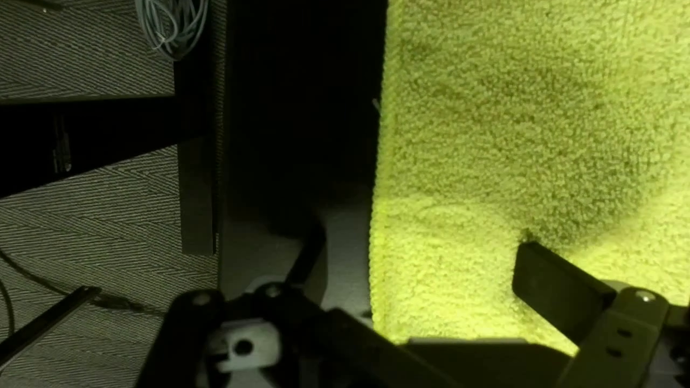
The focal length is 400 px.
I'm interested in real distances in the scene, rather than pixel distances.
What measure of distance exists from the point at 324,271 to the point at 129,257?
2.909 ft

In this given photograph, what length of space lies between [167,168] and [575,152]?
0.825m

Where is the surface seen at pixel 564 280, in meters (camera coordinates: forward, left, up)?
(0.132, -0.073, -0.028)

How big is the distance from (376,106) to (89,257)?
970mm

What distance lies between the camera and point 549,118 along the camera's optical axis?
137 millimetres

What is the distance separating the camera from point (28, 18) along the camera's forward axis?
72.5 centimetres

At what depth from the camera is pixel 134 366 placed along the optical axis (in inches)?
38.25

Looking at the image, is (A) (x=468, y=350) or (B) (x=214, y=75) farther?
(B) (x=214, y=75)

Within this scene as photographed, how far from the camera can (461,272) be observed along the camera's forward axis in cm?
15.2

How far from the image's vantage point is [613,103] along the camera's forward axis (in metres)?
0.135

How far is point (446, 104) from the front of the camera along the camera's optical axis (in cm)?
13.7

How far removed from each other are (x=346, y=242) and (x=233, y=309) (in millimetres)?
52

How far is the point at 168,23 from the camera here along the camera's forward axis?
1.489 ft

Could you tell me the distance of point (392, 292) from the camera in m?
0.154

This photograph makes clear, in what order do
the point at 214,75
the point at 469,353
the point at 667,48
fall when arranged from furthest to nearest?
the point at 214,75, the point at 667,48, the point at 469,353

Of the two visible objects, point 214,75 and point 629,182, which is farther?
point 214,75

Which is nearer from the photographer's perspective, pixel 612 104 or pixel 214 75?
pixel 612 104

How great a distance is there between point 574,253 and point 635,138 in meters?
0.045

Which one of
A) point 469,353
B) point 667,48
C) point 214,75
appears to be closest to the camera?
point 469,353

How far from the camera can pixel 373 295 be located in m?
0.154

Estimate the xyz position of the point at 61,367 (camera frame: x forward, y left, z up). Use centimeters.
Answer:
(97.5, 70.3, -42.4)

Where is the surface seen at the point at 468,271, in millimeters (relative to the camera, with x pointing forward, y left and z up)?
(152, -47, -29)

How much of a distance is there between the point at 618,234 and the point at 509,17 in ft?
0.288
